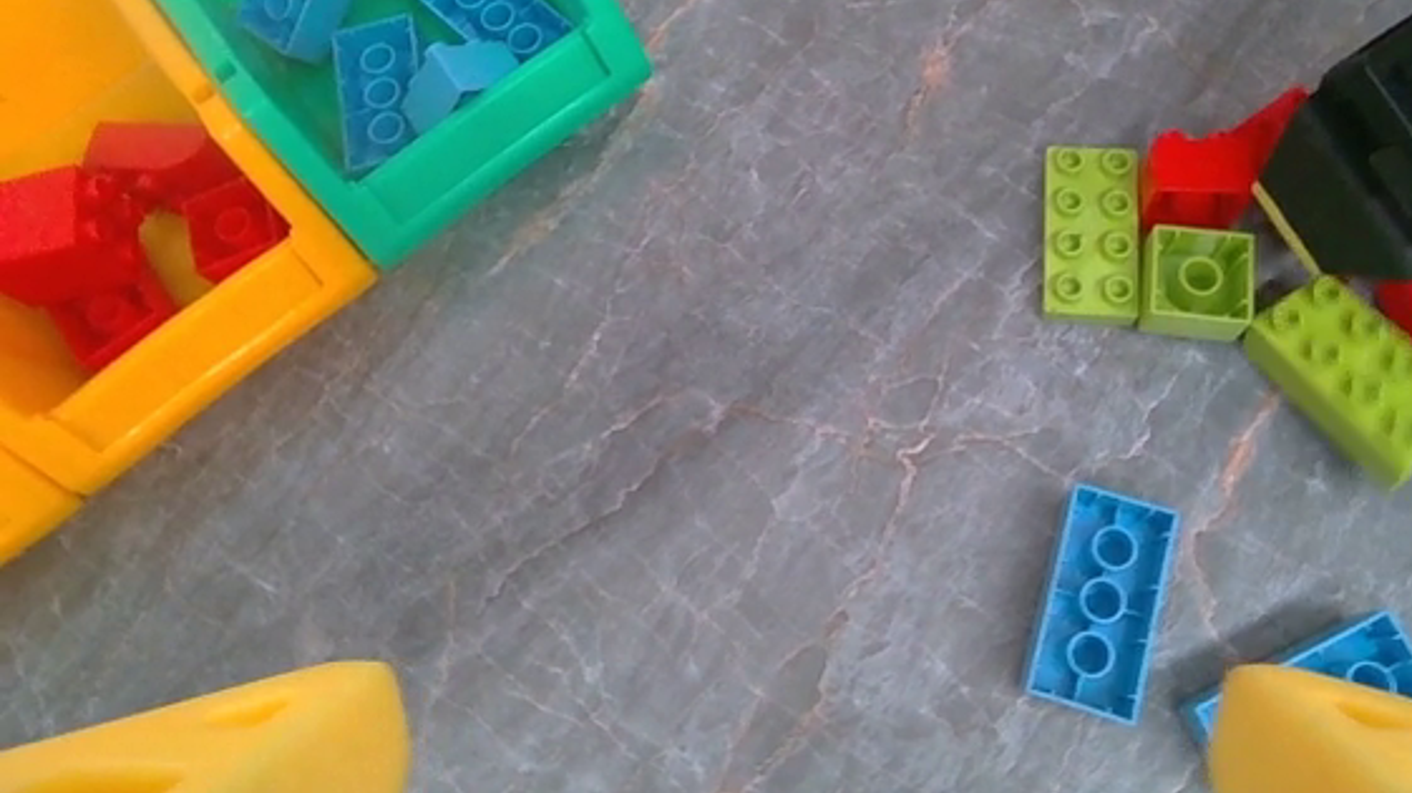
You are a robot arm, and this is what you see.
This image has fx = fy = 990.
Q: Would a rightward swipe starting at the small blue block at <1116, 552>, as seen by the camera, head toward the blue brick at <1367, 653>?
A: yes
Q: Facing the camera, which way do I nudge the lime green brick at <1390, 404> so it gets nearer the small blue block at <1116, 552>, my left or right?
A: right
